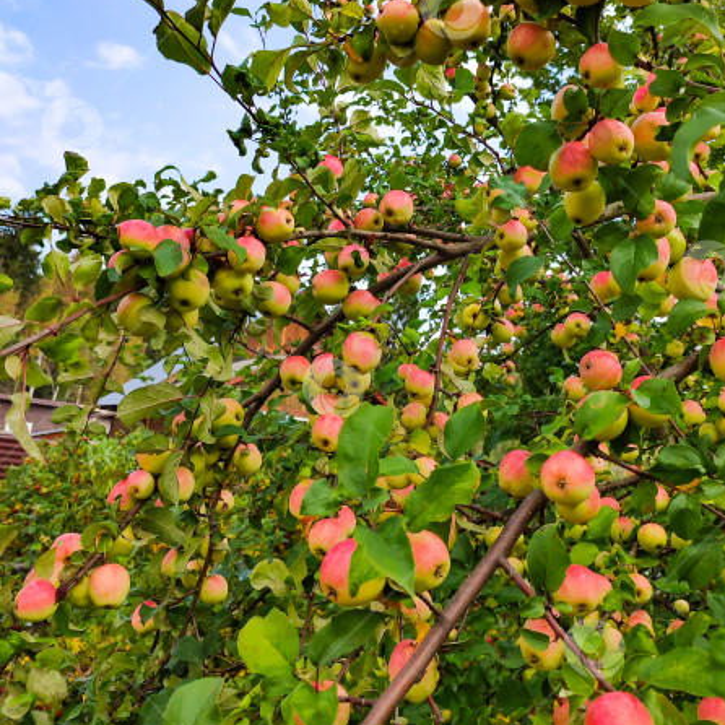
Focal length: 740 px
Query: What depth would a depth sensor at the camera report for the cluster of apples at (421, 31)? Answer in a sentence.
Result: Measured from the camera, the cluster of apples at (421, 31) is 27.3 inches away.
